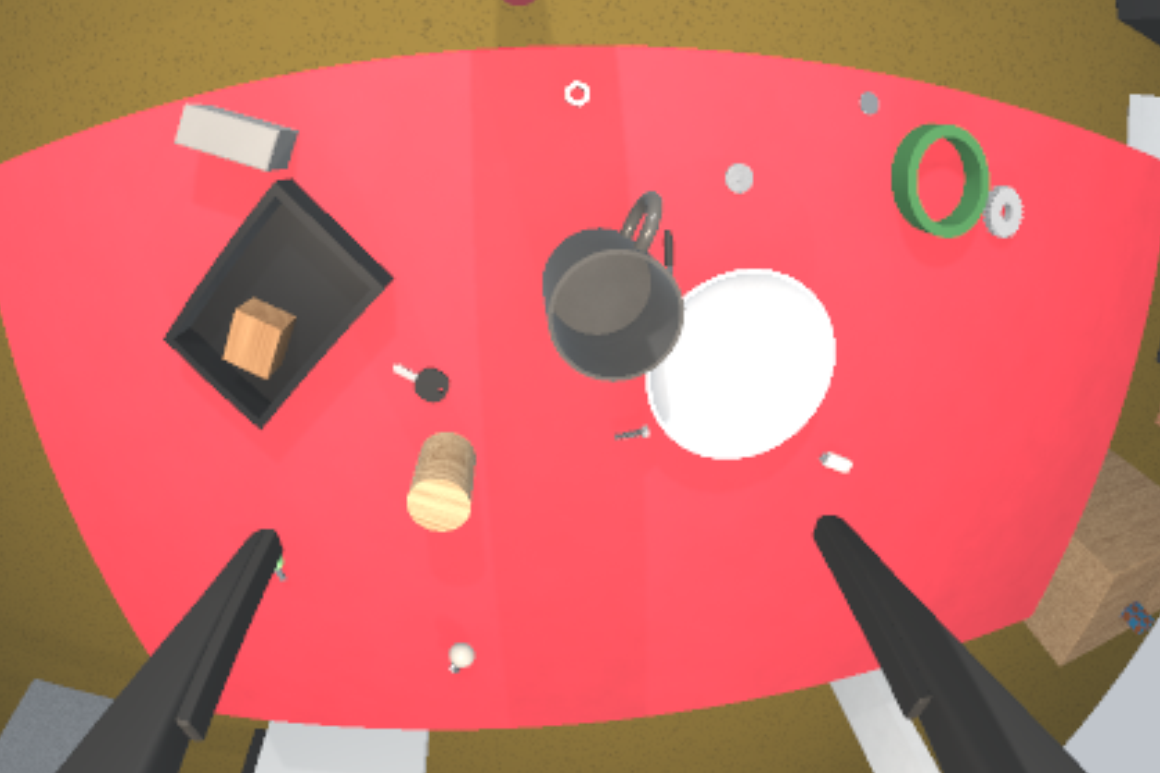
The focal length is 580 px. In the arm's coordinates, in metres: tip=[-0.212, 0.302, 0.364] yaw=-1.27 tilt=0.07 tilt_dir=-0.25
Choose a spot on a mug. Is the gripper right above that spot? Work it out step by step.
Mug: at (613, 297)
Going straight down, the gripper lands at: (524, 227)
Error right in the picture ≈ 0.065 m
Error up in the picture ≈ -0.053 m
Picture right, in the arm's axes = (cos(yaw), sin(yaw)) = (cos(-1.27), sin(-1.27)) = (0.296, -0.955)
Picture up, in the arm's axes = (-sin(yaw), cos(yaw)) = (0.955, 0.296)
Move = error right · picture right + error up · picture up = 0.065 · (0.296, -0.955) + (-0.053) · (0.955, 0.296) = (-0.031, -0.078) m
New position = tip + move = (-0.212, 0.302) + (-0.031, -0.078) = (-0.243, 0.224) m
Distance to move = √((-0.031)² + (-0.078)²) = 0.084 m
Lined up (within 0.02 m)? 0.084 ≥ 0.02, so no
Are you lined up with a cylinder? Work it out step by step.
Cylinder: at (444, 483)
Going straight down, the gripper lands at: (524, 227)
Error right in the picture ≈ -0.062 m
Error up in the picture ≈ -0.166 m
Picture right, in the arm's axes = (cos(yaw), sin(yaw)) = (cos(-1.27), sin(-1.27)) = (0.296, -0.955)
Picture up, in the arm's axes = (-sin(yaw), cos(yaw)) = (0.955, 0.296)
Move = error right · picture right + error up · picture up = -0.062 · (0.296, -0.955) + (-0.166) · (0.955, 0.296) = (-0.177, 0.010) m
New position = tip + move = (-0.212, 0.302) + (-0.177, 0.010) = (-0.389, 0.312) m
Distance to move = √((-0.177)² + 0.010²) = 0.177 m
Lined up (within 0.02 m)? 0.177 ≥ 0.02, so no
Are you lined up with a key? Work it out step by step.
Key: at (427, 383)
Going straight down, the gripper lands at: (524, 227)
Error right in the picture ≈ -0.078 m
Error up in the picture ≈ -0.117 m
Picture right, in the arm's axes = (cos(yaw), sin(yaw)) = (cos(-1.27), sin(-1.27)) = (0.296, -0.955)
Picture up, in the arm's axes = (-sin(yaw), cos(yaw)) = (0.955, 0.296)
Move = error right · picture right + error up · picture up = -0.078 · (0.296, -0.955) + (-0.117) · (0.955, 0.296) = (-0.135, 0.040) m
New position = tip + move = (-0.212, 0.302) + (-0.135, 0.040) = (-0.347, 0.342) m
Distance to move = √((-0.135)² + 0.040²) = 0.141 m
Lined up (within 0.02 m)? 0.141 ≥ 0.02, so no
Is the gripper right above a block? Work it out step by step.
Block: at (258, 336)
Going straight down, the gripper lands at: (524, 227)
Error right in the picture ≈ -0.198 m
Error up in the picture ≈ -0.061 m
Picture right, in the arm's axes = (cos(yaw), sin(yaw)) = (cos(-1.27), sin(-1.27)) = (0.296, -0.955)
Picture up, in the arm's axes = (-sin(yaw), cos(yaw)) = (0.955, 0.296)
Move = error right · picture right + error up · picture up = -0.198 · (0.296, -0.955) + (-0.061) · (0.955, 0.296) = (-0.117, 0.171) m
New position = tip + move = (-0.212, 0.302) + (-0.117, 0.171) = (-0.329, 0.473) m
Distance to move = √((-0.117)² + 0.171²) = 0.207 m
Lined up (within 0.02 m)? 0.207 ≥ 0.02, so no
